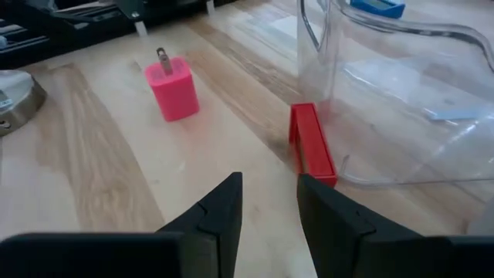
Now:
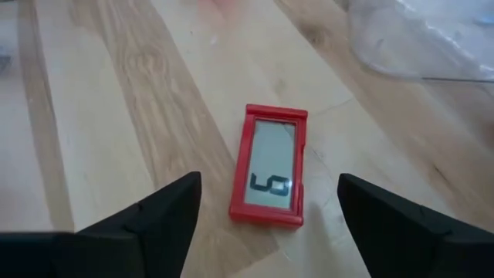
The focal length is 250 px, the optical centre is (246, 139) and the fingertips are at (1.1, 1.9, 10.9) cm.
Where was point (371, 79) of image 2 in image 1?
[348, 193]
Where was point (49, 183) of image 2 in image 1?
out of view
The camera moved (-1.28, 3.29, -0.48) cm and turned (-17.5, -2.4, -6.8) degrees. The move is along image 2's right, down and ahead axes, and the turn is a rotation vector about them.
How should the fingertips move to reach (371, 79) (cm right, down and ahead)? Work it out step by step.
Match in image 1: (348, 193)
Lens distortion: small
Without the rotation = (348, 193) rotated by (17.5, 2.4, 6.8) degrees = (355, 128)
Disparity in y = 128 - 79 = 49 px
Pixels from centre = 128 - 139 = -11 px
Depth = (focal length * move down - pixels from centre * move ahead) / disparity = (250 * 3.29 - (-11) * (-0.48)) / 49 = (822.5 - 5.28) / 49 = 817.22 / 49 = 16.7 cm
Right of the camera = (x - centre x) * depth / focal length = (371 - 246) * 16.7 / 250 = 8.3 cm
Down from the camera = (y - centre y) * depth / focal length = (79 - 139) * 16.7 / 250 = -4.0 cm
From the fingertips = (right, down, depth) - fingertips = (8.3, -4.0, 16.7) - (1.1, 1.9, 10.9) = (7.2, -5.9, 5.8) cm
Is that point where the fingertips would close? no
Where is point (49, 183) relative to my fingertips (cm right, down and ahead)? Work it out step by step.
Match in image 1: out of view, so can't triangulate
Estimated depth ≈ 14.1 cm
Right of the camera ≈ -11.3 cm
Down from the camera ≈ 2.5 cm
From the fingertips = (right, down, depth) - fingertips = (-11.3, 2.5, 14.1) - (1.1, 1.9, 10.9) = (-12.4, 0.6, 3.2) cm
Is that point where the fingertips would close? no
